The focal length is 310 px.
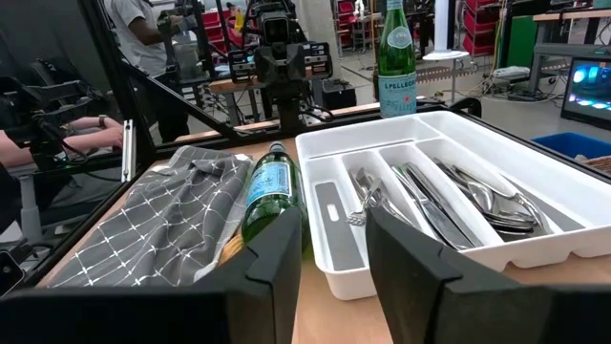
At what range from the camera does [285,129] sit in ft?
2.479

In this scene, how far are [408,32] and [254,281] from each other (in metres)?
0.662

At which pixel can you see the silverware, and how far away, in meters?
[449,206], 0.372 meters

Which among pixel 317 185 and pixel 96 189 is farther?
pixel 96 189

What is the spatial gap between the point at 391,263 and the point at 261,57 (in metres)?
0.511

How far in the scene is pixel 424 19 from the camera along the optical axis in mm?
4649

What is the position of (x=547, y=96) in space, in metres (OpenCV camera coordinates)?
(2.767, -0.851, 3.509)

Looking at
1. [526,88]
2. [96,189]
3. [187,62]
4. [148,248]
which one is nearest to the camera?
[148,248]

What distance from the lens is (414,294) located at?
7.0 cm

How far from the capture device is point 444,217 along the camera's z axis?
0.356 m

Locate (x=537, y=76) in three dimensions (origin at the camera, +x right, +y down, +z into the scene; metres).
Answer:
(2.659, -1.086, 3.526)

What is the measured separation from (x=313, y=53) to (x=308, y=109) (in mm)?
248

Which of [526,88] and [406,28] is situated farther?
[526,88]

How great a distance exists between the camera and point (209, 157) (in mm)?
678

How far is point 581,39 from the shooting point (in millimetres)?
3111

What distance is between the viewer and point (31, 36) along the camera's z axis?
2.579 metres

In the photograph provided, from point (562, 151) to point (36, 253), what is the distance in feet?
8.908

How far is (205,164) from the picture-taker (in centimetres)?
51.4
